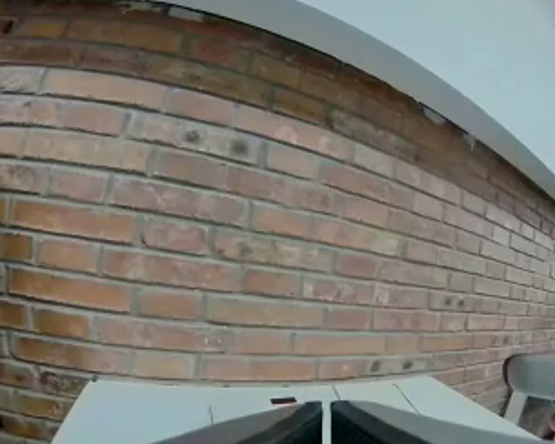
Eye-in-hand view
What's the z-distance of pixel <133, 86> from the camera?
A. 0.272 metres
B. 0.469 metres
B.
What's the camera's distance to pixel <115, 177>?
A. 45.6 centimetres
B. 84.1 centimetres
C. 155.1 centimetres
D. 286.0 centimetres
A.
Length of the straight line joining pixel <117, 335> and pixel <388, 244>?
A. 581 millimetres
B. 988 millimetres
A.
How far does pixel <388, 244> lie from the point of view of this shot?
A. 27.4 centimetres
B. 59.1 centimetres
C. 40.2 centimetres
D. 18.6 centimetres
B.
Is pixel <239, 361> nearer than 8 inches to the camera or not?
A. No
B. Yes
A.
